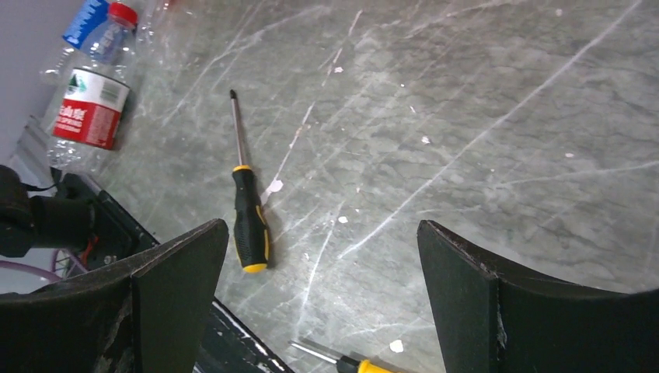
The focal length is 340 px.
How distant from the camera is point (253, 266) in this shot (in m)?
0.293

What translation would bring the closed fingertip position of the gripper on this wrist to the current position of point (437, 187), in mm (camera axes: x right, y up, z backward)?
(85, 17, -111)

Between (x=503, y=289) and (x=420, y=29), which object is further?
(x=420, y=29)

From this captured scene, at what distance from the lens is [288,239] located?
31.0cm

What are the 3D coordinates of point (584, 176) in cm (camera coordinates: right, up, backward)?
(16.3, 0.5, -22.0)

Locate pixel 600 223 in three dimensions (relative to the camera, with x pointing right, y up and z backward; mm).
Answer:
(168, -24, -211)

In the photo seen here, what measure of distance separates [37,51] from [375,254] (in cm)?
65.0

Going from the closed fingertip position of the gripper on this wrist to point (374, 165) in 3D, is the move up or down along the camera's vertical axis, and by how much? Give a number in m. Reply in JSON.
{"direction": "up", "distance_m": 0.036}

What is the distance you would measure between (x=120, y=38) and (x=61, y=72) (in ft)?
0.321

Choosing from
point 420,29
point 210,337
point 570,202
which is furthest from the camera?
point 210,337

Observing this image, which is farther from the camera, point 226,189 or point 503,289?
point 226,189

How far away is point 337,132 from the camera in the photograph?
308 mm

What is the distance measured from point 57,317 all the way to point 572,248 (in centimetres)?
25.6

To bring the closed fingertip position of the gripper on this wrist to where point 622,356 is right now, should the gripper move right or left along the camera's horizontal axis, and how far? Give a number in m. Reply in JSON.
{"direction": "right", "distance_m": 0.046}

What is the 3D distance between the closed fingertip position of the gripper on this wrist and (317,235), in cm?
15.2

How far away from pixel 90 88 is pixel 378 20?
36.2 cm

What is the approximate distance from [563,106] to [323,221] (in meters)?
0.201

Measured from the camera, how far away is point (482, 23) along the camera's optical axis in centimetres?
26.7

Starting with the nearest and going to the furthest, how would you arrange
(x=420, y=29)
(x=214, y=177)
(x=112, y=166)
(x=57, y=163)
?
(x=420, y=29)
(x=214, y=177)
(x=57, y=163)
(x=112, y=166)

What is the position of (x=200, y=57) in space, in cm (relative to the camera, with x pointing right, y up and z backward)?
(-16.6, 15.8, -41.4)

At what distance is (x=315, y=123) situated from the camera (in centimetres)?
32.1

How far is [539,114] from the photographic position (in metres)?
0.238

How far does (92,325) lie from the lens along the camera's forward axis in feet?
0.222

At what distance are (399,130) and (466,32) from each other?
9.6 centimetres

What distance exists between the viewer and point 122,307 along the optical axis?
77 millimetres

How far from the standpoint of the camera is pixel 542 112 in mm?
237
